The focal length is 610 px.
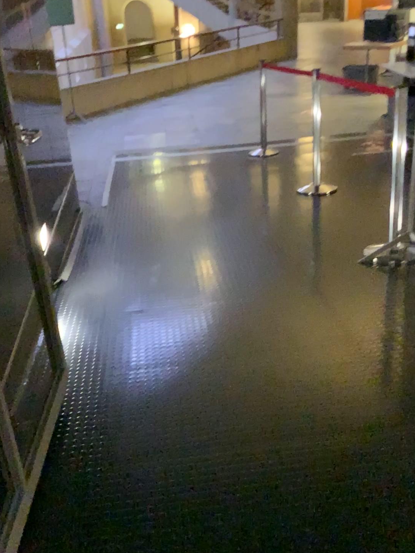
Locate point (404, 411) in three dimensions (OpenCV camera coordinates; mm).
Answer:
(738, 509, 2285)

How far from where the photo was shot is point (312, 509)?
6.12 feet

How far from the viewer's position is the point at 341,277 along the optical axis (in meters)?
3.46

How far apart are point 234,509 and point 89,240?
8.90 feet

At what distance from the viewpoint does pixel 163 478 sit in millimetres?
2040

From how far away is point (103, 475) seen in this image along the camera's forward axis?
2066 millimetres

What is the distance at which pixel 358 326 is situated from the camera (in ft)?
9.57

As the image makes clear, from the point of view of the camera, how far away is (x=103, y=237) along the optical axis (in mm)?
4249

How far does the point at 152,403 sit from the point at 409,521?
1068 mm

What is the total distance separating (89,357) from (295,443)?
1.09 meters

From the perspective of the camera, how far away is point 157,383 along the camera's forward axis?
2580 millimetres

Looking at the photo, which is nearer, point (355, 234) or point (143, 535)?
point (143, 535)

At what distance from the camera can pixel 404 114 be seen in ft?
11.4

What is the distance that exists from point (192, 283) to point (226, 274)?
22 cm

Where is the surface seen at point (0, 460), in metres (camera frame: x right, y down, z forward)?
(-0.59, 0.52, 1.71)

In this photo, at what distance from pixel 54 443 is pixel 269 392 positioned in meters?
0.86

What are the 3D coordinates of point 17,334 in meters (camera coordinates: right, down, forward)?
(-0.62, 0.19, 1.96)

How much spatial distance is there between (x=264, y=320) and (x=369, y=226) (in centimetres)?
143

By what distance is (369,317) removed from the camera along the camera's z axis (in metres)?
2.99
